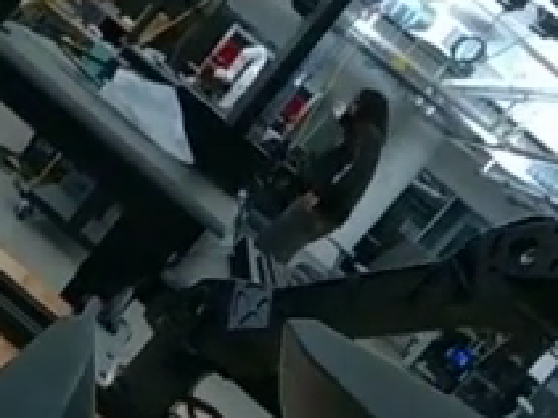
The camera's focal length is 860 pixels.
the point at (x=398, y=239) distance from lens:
491.3 cm
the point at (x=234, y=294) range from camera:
68.6 cm
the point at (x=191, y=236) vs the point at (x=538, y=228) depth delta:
48.4 cm
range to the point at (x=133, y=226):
104.4 cm
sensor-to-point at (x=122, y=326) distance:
83.5 cm
